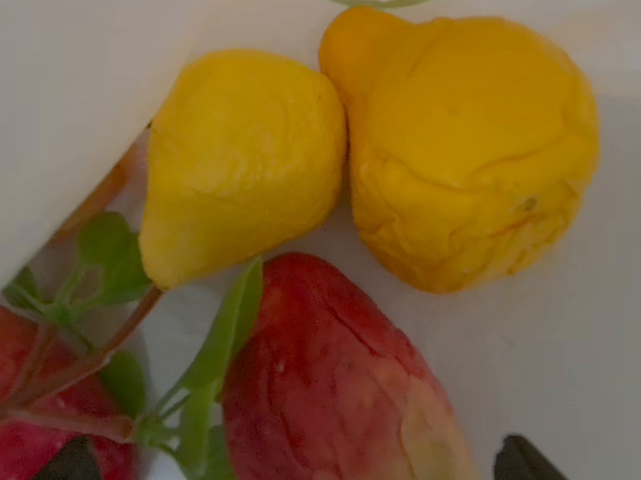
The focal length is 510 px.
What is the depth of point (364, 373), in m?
0.117
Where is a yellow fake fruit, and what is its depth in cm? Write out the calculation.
Pixel: (472, 112)
Opposite edges: (444, 18), (499, 275)
Apparent size = sqrt((499 - 444)^2 + (275 - 18)^2) = 263 px
True size ≈ 6.1 cm
Depth = focal length * true size / apparent size = 510 * 6.1 / 263 = 11.8 cm
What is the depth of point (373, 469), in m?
0.109
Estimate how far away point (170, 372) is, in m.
0.151
